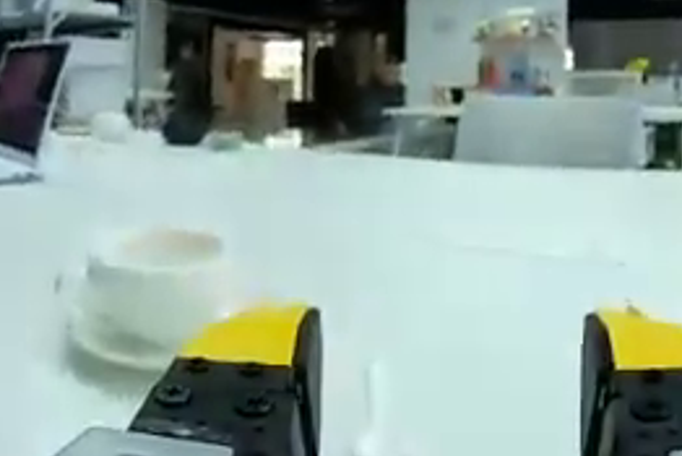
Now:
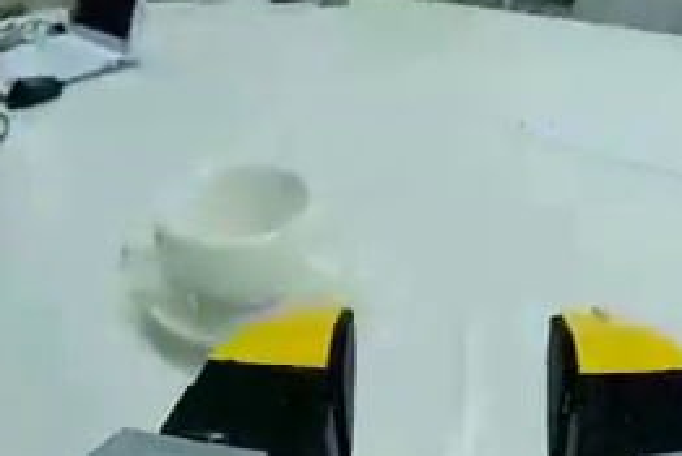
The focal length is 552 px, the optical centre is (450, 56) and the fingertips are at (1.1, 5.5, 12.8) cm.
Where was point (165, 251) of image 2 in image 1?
[95, 284]
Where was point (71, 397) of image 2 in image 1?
out of view
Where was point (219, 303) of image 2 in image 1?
[142, 336]
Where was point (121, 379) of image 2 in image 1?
[46, 403]
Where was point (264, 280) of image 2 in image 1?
[186, 314]
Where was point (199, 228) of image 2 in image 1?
[129, 260]
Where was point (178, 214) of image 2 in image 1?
[109, 251]
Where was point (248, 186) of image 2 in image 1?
[169, 238]
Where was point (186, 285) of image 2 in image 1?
[112, 317]
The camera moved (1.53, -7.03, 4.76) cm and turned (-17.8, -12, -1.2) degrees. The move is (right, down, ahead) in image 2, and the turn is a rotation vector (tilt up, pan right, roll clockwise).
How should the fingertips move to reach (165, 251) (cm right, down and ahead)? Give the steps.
Same point in image 1: (95, 284)
Lens distortion: too large to triangulate
Depth ≈ 26.4 cm
Right of the camera ≈ -15.9 cm
Down from the camera ≈ 10.9 cm
From the fingertips = (right, down, depth) - fingertips = (-15.9, 10.9, 26.4) - (1.1, 5.5, 12.8) = (-17.0, 5.4, 13.6) cm
Between the fingers? no
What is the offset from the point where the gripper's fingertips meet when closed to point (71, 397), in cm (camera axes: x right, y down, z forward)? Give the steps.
Same point in image 1: out of view, so can't triangulate
Depth ≈ 20.5 cm
Right of the camera ≈ -20.8 cm
Down from the camera ≈ 18.8 cm
From the fingertips = (right, down, depth) - fingertips = (-20.8, 18.8, 20.5) - (1.1, 5.5, 12.8) = (-21.9, 13.3, 7.7) cm
Between the fingers? no
